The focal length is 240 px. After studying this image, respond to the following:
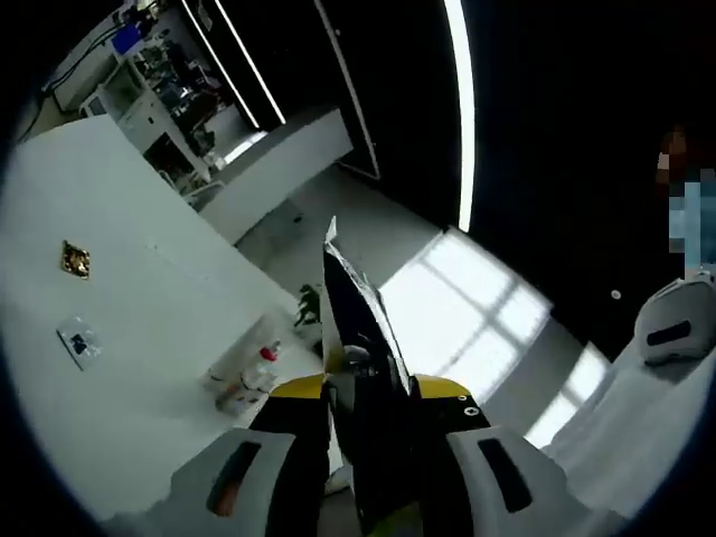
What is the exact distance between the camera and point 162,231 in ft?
1.678

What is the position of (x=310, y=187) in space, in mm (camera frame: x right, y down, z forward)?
(-933, -1436, 3988)

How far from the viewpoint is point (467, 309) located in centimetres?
246.0

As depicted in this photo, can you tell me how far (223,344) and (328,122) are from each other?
3.063m

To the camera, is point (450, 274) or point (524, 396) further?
point (450, 274)

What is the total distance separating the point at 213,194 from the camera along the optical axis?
2362 millimetres

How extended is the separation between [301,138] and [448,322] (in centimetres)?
284.4

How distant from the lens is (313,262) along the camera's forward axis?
3200 mm

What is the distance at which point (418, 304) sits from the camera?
2.645m

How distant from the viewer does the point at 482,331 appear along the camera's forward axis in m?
2.287

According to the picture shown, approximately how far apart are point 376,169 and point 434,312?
2.257 metres

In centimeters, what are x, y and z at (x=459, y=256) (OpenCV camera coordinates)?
(120.8, -14.0, 279.3)

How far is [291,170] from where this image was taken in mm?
2832

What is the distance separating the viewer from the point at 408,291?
2.756 meters

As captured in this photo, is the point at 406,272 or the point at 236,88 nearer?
the point at 406,272

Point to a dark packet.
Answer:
[78,340]

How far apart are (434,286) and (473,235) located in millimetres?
894

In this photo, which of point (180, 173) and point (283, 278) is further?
point (283, 278)

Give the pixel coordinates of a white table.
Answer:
(134, 224)

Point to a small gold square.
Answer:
(74,260)
